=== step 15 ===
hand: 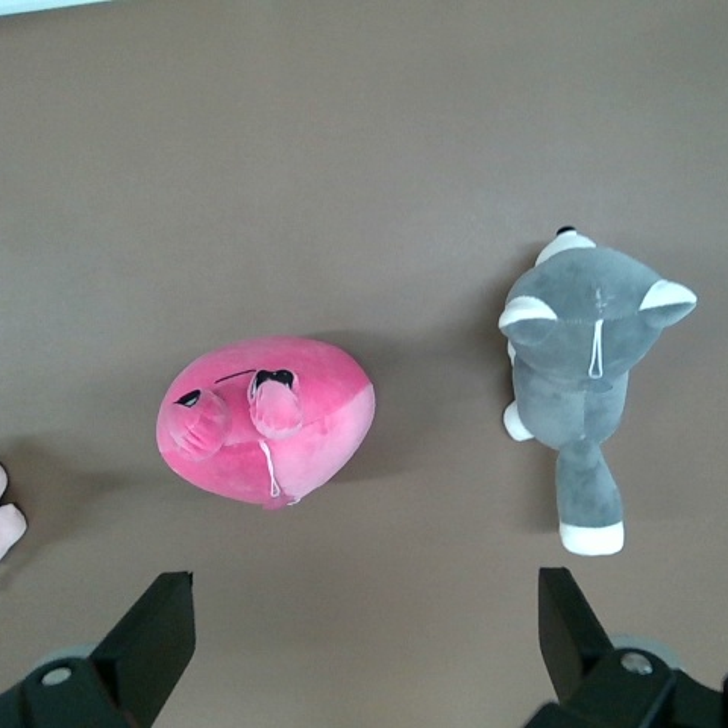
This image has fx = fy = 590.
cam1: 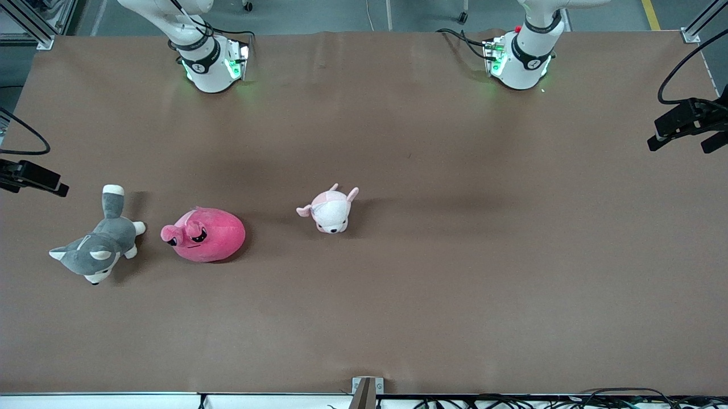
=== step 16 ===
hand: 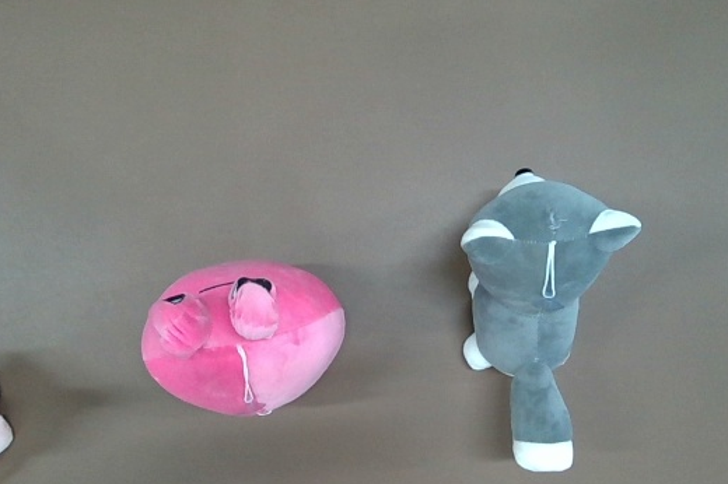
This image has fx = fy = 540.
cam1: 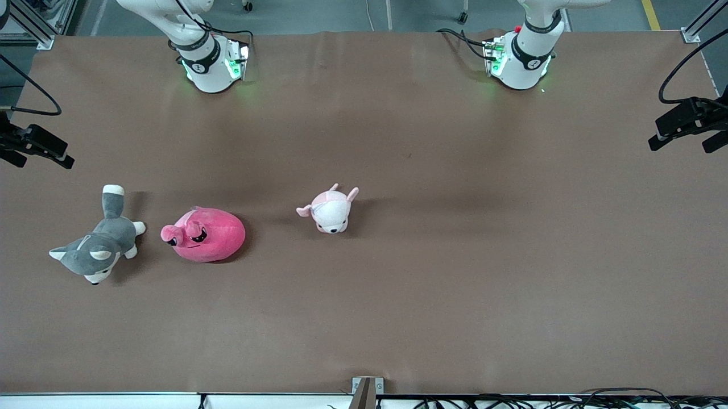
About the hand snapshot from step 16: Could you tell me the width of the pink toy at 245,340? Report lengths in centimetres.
My estimate is 18.2cm.
